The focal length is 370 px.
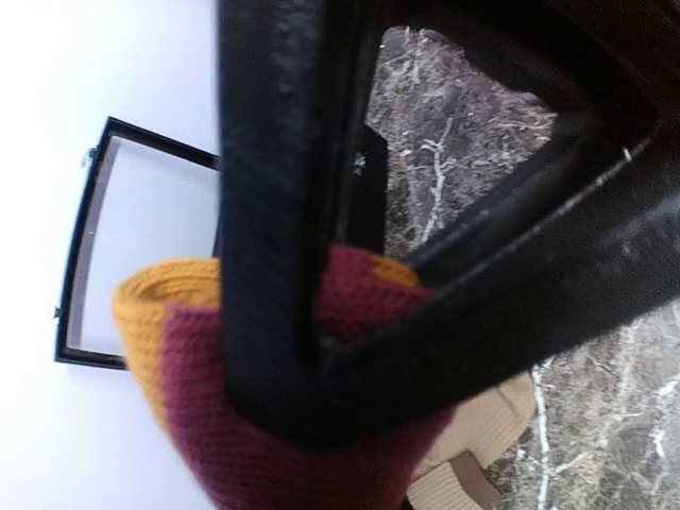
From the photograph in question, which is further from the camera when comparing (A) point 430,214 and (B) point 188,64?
(B) point 188,64

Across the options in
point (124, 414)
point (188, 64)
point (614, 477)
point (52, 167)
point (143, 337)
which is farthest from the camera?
point (188, 64)

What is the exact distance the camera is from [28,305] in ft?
1.262

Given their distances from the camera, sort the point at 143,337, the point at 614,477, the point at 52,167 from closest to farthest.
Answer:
the point at 143,337 < the point at 614,477 < the point at 52,167

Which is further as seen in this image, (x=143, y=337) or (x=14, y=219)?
(x=14, y=219)

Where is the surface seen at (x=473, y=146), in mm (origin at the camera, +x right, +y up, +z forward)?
(167, 130, 394)

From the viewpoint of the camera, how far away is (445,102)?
43.2cm

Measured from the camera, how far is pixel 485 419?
1.030 ft

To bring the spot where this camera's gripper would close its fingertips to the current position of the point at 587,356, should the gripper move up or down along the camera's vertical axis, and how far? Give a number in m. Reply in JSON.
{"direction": "down", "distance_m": 0.037}

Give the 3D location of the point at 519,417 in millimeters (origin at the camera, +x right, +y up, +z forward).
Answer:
(178, -152, 292)

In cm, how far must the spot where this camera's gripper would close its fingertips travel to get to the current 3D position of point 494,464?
30.2

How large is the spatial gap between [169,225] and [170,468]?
0.418 metres

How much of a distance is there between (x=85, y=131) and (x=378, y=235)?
0.471 m

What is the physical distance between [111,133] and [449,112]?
0.483m

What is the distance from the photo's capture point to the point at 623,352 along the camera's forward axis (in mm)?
243

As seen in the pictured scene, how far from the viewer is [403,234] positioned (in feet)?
1.441

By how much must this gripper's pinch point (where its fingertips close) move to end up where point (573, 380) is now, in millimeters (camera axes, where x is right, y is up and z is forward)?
(219, -60, 177)

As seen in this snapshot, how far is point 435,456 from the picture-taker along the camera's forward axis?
13.33 inches

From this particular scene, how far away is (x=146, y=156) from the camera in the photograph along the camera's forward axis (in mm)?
512

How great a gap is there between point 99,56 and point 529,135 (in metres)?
0.651

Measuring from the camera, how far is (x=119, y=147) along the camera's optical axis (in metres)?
0.477

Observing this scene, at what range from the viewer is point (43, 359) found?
393mm

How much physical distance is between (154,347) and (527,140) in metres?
0.411

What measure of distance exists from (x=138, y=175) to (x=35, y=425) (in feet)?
1.362

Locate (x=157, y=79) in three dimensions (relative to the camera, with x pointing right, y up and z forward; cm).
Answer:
(-31.0, 31.7, 54.9)

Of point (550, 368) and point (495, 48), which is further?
point (550, 368)

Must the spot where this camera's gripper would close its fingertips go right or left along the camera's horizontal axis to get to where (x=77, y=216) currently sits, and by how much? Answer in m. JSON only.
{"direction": "left", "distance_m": 0.363}
